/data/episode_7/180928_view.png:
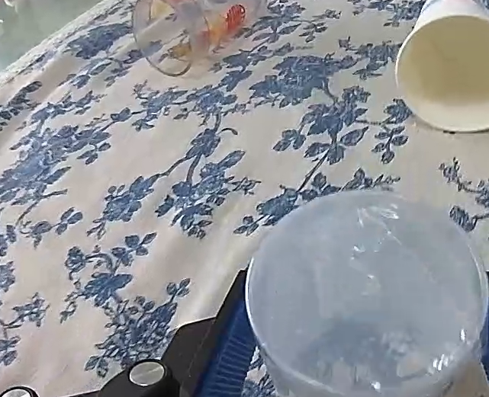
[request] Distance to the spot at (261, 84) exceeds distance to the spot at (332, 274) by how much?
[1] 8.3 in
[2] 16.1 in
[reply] 1
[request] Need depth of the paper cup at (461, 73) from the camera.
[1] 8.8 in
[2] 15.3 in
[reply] 1
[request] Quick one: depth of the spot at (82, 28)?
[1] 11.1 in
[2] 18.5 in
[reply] 2
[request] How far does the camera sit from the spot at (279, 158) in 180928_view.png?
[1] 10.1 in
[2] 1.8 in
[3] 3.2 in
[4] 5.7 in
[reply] 1
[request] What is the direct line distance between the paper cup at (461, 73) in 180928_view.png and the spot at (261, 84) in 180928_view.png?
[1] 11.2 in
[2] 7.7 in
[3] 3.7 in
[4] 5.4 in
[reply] 4
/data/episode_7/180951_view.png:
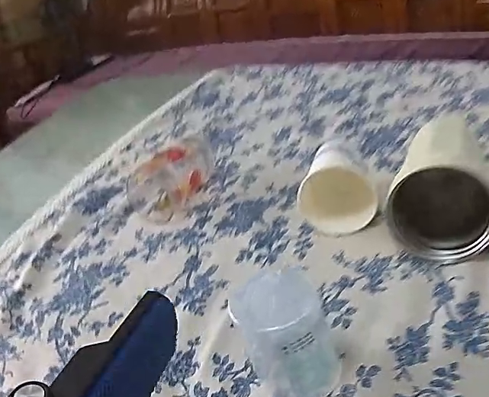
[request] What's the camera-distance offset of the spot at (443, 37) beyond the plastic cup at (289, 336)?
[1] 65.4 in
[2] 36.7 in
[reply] 2
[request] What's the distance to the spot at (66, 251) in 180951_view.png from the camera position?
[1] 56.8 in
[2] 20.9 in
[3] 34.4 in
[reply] 2
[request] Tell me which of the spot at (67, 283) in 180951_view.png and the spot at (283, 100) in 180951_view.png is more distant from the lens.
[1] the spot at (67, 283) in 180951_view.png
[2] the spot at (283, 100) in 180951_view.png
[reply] 2
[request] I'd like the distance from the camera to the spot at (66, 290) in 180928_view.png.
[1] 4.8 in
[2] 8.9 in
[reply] 2
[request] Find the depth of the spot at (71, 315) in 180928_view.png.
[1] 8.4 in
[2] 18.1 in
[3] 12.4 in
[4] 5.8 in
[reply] 1
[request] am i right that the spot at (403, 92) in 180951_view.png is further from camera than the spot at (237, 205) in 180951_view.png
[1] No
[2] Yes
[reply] 2
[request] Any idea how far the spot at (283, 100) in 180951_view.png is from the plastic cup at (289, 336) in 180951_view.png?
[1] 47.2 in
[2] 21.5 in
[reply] 2
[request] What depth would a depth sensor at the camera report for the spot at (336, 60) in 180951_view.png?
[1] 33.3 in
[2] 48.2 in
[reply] 2
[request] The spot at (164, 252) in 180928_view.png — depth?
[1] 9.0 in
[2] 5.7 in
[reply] 1
